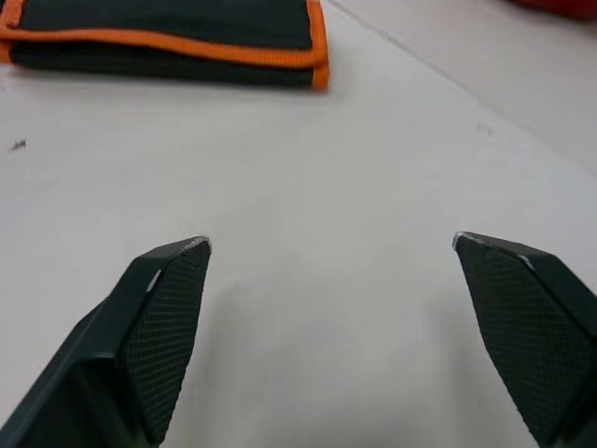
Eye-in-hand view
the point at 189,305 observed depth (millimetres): 85
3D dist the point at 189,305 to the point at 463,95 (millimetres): 196
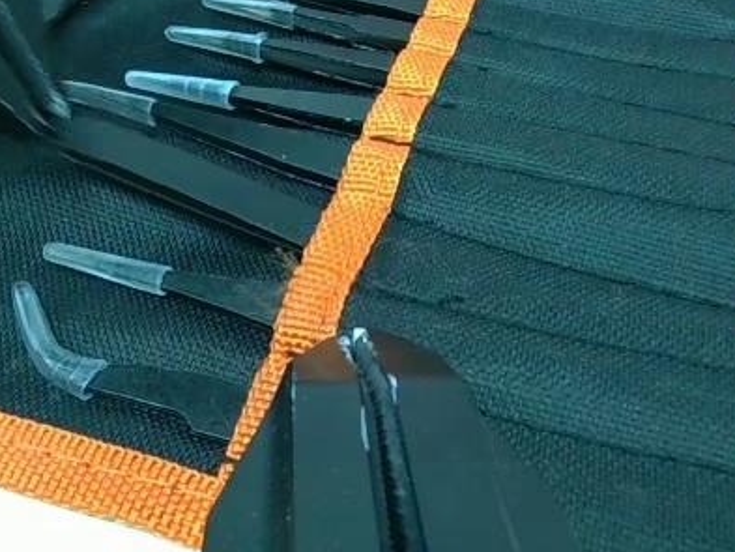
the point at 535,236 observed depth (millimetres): 123
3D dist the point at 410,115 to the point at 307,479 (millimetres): 96
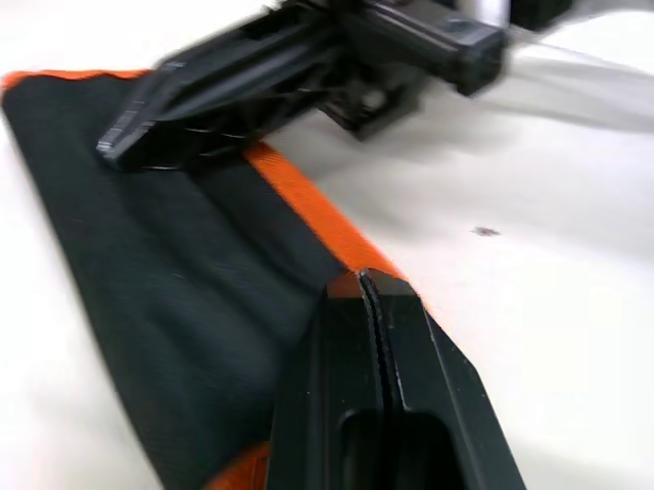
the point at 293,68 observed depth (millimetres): 114
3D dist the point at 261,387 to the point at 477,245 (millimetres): 77
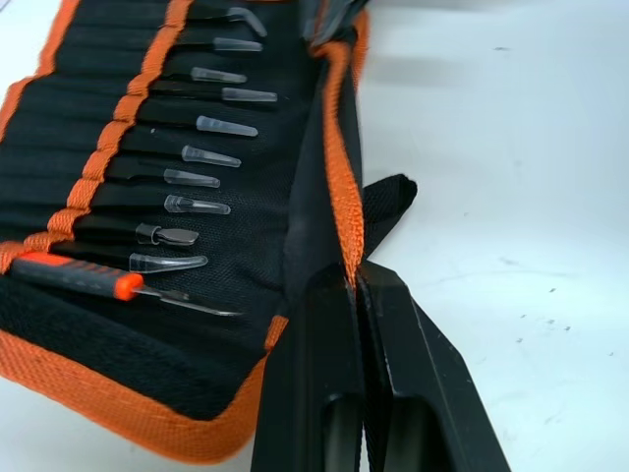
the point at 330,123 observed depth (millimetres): 117
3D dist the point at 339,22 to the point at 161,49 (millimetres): 85
